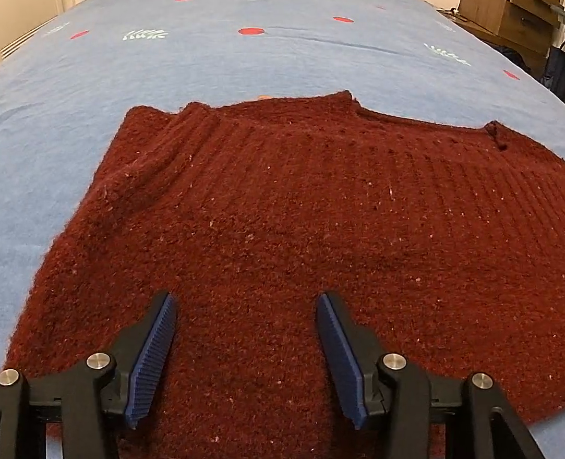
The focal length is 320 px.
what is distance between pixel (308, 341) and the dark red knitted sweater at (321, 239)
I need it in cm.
4.8 centimetres
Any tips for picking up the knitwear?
Pinch a fold gently, avoid snagging the knit
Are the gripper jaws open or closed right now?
Open
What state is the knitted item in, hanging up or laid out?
It is laid out flat on the bed.
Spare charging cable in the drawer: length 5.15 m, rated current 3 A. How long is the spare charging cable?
5.15 m
